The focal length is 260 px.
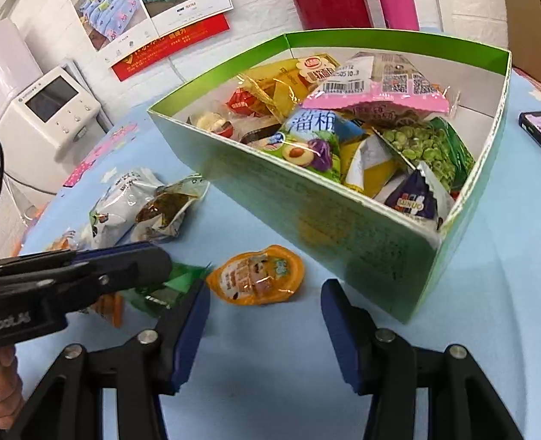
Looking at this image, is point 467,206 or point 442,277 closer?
point 467,206

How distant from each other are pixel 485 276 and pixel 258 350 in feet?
0.396

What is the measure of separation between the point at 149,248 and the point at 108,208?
0.119 meters

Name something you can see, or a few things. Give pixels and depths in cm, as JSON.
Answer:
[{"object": "green cardboard box", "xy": [317, 215], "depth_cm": 9.7}, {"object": "orange jelly cup", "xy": [255, 277], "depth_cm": 12.8}]

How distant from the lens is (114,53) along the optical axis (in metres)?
0.490

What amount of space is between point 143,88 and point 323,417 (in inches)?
30.30

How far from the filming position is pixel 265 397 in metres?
0.100

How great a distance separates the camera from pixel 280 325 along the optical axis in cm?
12.3

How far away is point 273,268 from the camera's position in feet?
0.424

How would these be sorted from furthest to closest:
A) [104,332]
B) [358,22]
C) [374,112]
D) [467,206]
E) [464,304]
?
[358,22], [104,332], [374,112], [464,304], [467,206]

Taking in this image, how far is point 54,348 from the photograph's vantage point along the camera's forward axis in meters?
0.156

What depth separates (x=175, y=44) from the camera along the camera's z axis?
1.600 ft

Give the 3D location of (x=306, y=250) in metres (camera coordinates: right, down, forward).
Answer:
(0.020, 0.017, 0.142)

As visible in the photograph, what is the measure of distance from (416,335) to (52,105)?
83.1 cm

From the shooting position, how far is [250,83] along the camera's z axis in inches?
7.69

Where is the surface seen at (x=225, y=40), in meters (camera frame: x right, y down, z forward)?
(-0.099, -0.407, 0.492)

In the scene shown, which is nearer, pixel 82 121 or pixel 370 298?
pixel 370 298

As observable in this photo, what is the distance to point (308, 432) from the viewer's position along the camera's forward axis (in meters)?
0.084
